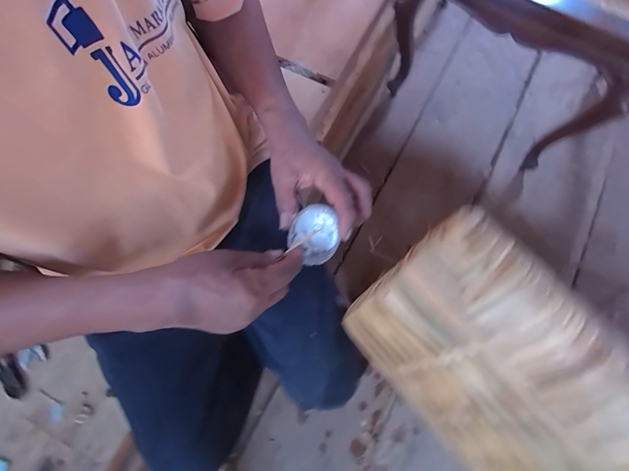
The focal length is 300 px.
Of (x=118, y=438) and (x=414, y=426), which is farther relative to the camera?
(x=414, y=426)

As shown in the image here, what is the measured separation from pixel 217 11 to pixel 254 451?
0.84 m

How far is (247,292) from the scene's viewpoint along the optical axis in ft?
0.75

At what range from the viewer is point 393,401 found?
74.0 cm

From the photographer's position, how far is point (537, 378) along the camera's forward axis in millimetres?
169

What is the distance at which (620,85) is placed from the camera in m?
0.58

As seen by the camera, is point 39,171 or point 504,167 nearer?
point 39,171

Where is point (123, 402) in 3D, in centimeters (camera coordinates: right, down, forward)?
(-26.0, 22.8, 40.3)

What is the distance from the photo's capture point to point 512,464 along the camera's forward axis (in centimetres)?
21.4

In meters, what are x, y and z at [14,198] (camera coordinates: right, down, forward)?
(-0.203, -0.025, 0.199)

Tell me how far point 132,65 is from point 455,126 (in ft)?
3.23

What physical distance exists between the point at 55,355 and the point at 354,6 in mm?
902

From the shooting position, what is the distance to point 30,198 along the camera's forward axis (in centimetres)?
20.7

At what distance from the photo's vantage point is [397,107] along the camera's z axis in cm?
102.7

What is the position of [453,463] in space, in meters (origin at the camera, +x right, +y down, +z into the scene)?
(0.319, 0.525, 0.679)

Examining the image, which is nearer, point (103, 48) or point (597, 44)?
point (103, 48)

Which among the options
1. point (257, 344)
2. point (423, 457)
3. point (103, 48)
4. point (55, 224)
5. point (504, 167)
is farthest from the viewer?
point (504, 167)

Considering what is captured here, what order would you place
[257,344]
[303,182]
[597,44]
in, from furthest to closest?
[597,44], [257,344], [303,182]

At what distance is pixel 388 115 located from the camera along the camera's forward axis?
40.54 inches

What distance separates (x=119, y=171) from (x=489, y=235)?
0.28 metres

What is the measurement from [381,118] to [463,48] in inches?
15.12

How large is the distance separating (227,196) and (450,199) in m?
0.76

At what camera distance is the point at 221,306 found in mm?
224
